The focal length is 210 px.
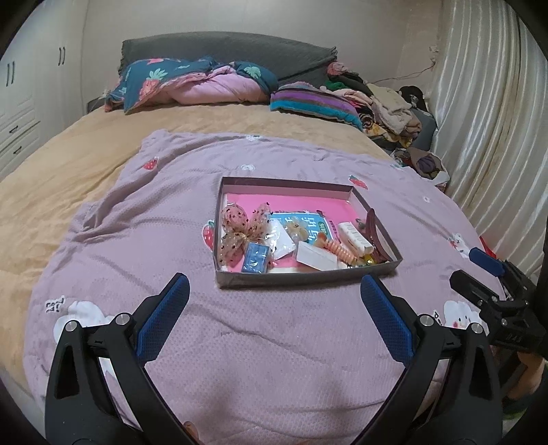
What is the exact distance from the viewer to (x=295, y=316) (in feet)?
0.82

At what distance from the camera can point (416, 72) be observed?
4.730 ft

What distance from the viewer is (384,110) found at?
1.48 meters

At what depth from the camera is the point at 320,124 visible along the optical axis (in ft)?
3.43

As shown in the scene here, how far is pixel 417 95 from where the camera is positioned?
4.983 ft

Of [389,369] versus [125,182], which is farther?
[125,182]

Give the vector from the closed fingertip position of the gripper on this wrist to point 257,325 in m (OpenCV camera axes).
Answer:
(-0.020, 0.095, 0.101)

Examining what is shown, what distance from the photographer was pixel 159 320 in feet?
0.23

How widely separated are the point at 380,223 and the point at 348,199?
0.399ft

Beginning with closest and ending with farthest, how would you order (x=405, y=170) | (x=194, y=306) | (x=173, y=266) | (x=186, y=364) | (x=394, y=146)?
(x=186, y=364) → (x=194, y=306) → (x=173, y=266) → (x=405, y=170) → (x=394, y=146)

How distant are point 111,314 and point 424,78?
8.585 feet

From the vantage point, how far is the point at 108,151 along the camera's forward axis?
1.731 feet

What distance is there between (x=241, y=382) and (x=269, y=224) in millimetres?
243

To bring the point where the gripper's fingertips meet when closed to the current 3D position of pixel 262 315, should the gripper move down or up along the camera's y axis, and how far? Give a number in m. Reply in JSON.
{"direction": "down", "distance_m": 0.086}

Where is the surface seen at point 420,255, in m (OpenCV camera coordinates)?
(0.314, 0.081, 0.368)

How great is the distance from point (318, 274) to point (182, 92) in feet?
3.98

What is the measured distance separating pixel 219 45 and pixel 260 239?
2032 mm

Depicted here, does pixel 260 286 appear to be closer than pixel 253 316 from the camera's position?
No

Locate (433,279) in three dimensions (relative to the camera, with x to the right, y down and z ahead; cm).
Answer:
(31.7, 12.3, 31.9)

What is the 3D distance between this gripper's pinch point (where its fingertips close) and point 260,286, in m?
0.15

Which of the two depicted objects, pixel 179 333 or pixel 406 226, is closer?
pixel 179 333

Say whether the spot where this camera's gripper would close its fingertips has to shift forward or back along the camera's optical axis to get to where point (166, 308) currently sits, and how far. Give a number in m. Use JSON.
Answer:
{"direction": "back", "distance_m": 0.051}

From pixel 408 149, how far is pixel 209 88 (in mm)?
1636

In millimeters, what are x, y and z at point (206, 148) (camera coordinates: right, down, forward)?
(-193, -197, 557)

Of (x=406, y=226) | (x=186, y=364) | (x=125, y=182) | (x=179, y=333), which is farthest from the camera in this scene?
(x=406, y=226)

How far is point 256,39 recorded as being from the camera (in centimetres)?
147.3

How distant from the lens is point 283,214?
15.88 inches
